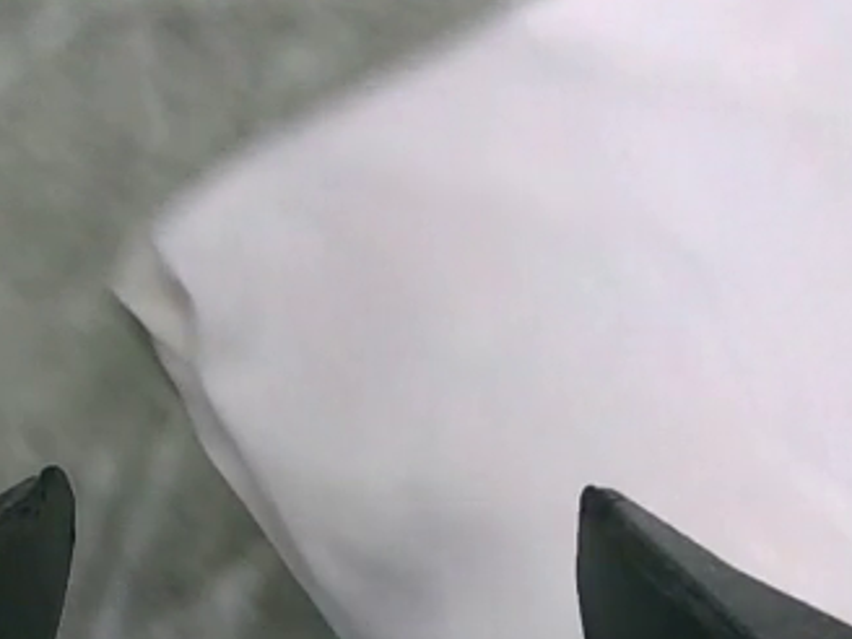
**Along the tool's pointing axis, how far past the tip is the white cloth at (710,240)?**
135 mm.

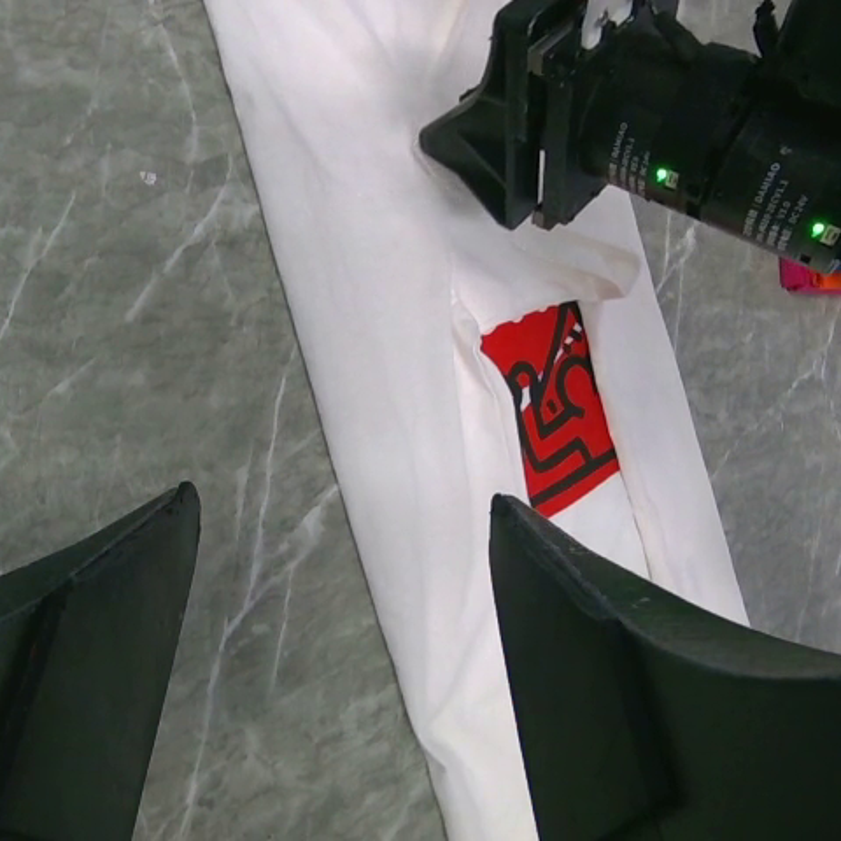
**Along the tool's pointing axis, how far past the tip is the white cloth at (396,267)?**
220 mm.

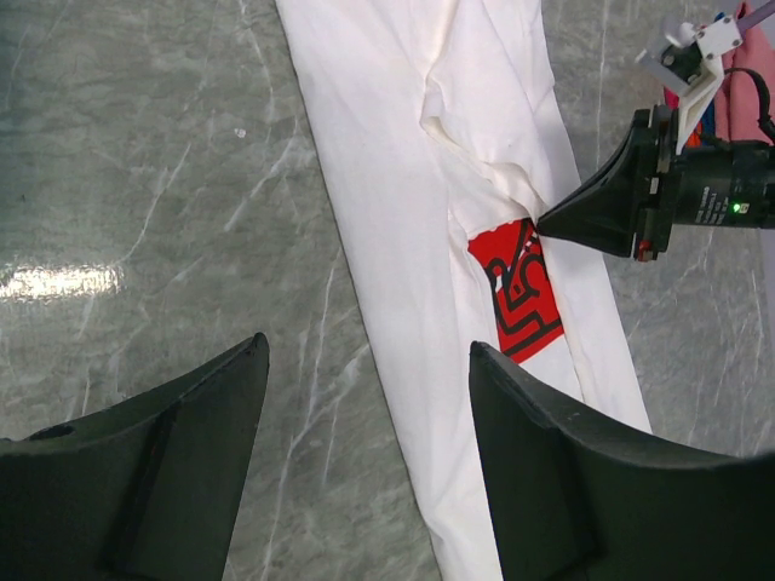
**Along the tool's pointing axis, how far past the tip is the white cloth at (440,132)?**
270 mm.

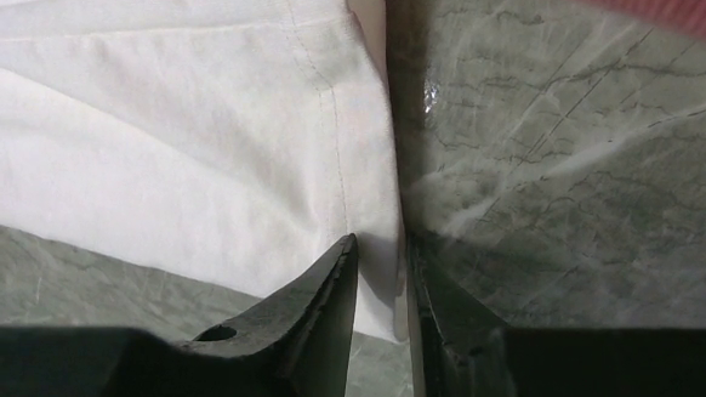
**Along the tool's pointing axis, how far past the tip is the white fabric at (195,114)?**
43 mm.

